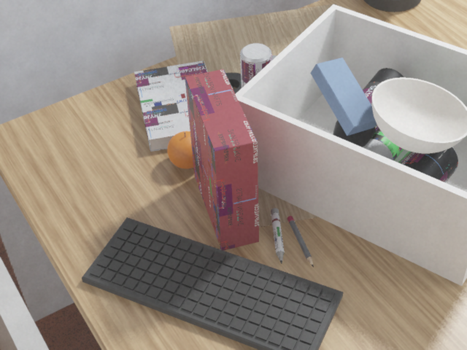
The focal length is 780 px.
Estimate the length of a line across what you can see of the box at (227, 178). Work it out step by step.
True size ~ 26.7 cm
Edge pixels: (217, 70), (234, 247)
Size in pixels = sqrt((234 - 217)**2 + (247 - 70)**2) = 178 px
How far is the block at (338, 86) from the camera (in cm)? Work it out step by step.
True size ~ 12.5 cm
Edge pixels: (324, 62), (364, 130)
Size in pixels = sqrt((364 - 324)**2 + (130 - 62)**2) = 79 px
Distance from the camera = focal length * true size / size in pixels = 780 * 12.5 / 79 = 123.4 cm
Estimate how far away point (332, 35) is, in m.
1.367
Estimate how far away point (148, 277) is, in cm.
113.5
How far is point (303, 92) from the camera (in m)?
1.362
